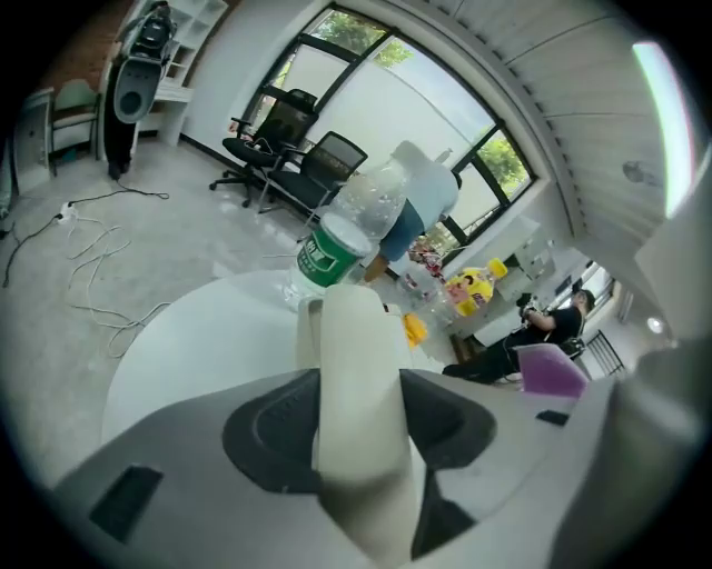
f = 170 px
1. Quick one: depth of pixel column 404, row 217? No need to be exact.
In this image, the depth of pixel column 404, row 217 is roughly 1.1 meters.
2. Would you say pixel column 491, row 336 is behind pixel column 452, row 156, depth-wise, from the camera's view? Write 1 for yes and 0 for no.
1
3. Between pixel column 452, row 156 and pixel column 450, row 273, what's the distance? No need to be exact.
The 3D distance between pixel column 452, row 156 and pixel column 450, row 273 comes to 1.6 meters.
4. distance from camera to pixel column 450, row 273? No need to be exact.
From where the picture was taken, pixel column 450, row 273 is about 2.3 meters away.
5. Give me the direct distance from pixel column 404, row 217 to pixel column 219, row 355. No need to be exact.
Straight-line distance, pixel column 404, row 217 to pixel column 219, row 355: 1.2 meters.
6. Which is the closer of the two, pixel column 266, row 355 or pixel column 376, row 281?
Weighing pixel column 266, row 355 against pixel column 376, row 281 for camera distance, the nearer is pixel column 266, row 355.
